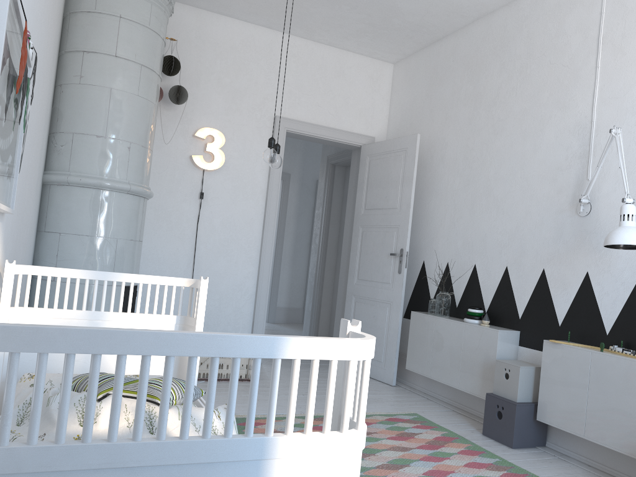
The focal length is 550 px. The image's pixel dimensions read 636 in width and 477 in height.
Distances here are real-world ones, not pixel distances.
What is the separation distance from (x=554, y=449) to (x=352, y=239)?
254cm

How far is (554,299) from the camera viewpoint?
10.8 feet

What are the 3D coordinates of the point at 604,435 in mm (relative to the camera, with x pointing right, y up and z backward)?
(1417, -952, -2729)

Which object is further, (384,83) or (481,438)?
(384,83)

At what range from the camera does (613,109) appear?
3.08 m

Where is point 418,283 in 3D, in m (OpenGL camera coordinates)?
(0.84, -0.34, -4.59)

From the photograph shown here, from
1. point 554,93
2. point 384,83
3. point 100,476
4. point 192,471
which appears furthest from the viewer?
point 384,83

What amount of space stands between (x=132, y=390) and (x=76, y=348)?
34.4 inches

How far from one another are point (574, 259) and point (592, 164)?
56cm

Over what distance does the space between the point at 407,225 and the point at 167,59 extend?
7.49 ft

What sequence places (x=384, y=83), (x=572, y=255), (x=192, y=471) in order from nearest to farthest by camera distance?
(x=192, y=471), (x=572, y=255), (x=384, y=83)

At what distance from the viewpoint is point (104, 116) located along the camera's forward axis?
3654mm

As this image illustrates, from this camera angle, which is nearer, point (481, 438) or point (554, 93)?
point (481, 438)

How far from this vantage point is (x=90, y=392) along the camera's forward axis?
70 cm

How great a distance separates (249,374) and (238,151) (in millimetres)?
1885

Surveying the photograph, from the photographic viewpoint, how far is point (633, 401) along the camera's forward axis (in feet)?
8.57

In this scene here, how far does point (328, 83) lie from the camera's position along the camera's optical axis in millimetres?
5072

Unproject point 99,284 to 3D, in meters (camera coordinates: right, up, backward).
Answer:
(-1.45, -0.28, -3.65)

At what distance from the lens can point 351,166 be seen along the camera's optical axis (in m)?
5.37

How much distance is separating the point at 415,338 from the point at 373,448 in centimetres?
153

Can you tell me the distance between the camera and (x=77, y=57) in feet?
12.0

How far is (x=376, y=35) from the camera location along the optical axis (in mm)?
4748
